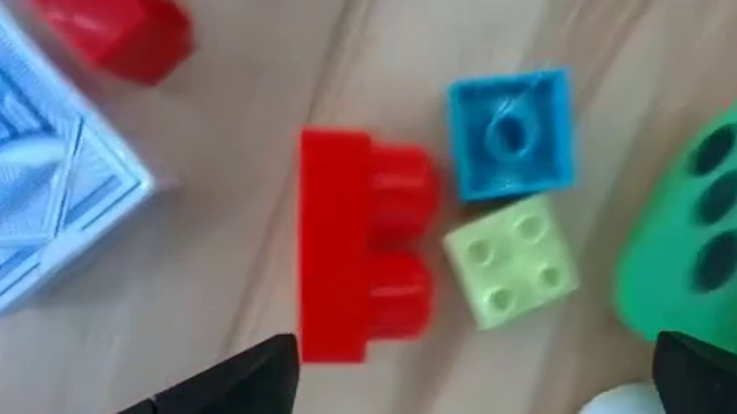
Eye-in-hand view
Looking at the red brick at (358, 268) and the blue brick at (510, 132), the one lying farther from the gripper's fingertips is the blue brick.
Considering only the image's vertical axis, the way the pale green brick at (511, 263) lies from the blue brick at (510, 132) is down.
The gripper backs away from the pale green brick at (511, 263) by moving to the left.
